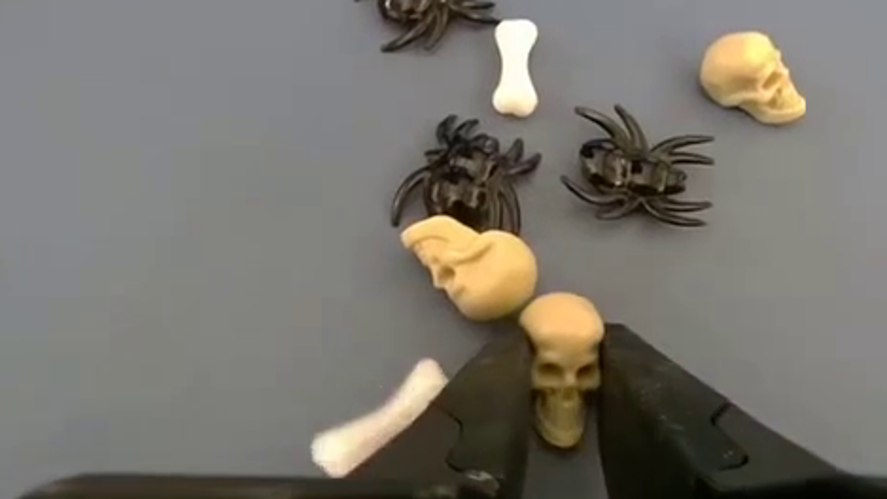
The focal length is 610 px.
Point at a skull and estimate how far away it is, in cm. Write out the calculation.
Position in the image: (744, 72)
Opposite edges: (724, 36), (768, 124)
Apparent span = sqrt((768 - 724)^2 + (124 - 36)^2) = 98 px
Real span ≈ 2.2 cm
Depth = focal length * real span / apparent span = 610 * 2.2 / 98 = 13.7 cm
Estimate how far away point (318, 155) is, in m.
0.125
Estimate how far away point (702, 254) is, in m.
0.124
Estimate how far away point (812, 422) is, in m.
0.112
